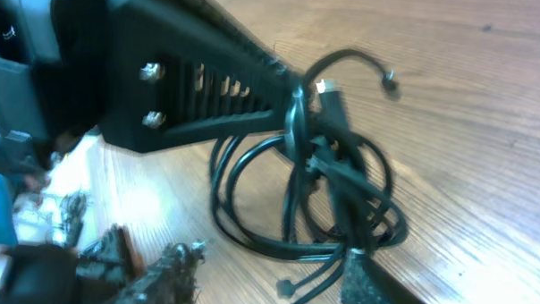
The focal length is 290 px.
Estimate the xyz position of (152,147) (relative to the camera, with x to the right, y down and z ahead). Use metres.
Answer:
(-0.051, -0.002, 0.126)

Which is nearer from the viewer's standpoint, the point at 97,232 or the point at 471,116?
the point at 471,116

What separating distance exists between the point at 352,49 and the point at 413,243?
30.6 centimetres

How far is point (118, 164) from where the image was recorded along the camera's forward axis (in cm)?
67.0

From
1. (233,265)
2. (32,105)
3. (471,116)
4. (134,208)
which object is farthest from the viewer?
(134,208)

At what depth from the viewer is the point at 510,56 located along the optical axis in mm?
322

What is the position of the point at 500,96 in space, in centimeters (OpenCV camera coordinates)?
(24.7, -6.0, 30.5)

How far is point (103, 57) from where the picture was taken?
0.326 feet

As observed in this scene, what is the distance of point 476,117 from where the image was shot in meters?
0.306

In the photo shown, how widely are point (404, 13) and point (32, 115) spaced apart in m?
0.499

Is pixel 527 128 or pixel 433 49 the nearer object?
pixel 527 128

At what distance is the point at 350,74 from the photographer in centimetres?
43.7

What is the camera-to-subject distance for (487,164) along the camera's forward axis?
27.6 centimetres

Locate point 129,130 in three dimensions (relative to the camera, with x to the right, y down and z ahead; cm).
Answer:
(-5.8, -0.9, 11.9)

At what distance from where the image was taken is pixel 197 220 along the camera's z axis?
442 millimetres

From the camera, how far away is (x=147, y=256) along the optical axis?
0.456 meters

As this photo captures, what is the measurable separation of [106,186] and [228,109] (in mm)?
632

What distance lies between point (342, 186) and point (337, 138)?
0.020 m

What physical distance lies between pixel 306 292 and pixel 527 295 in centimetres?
18.3

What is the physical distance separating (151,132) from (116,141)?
1.7 cm

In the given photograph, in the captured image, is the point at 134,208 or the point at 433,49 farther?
the point at 134,208

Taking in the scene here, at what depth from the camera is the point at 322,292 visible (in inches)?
11.53

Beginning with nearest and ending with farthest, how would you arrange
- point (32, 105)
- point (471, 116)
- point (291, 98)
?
point (32, 105) → point (291, 98) → point (471, 116)
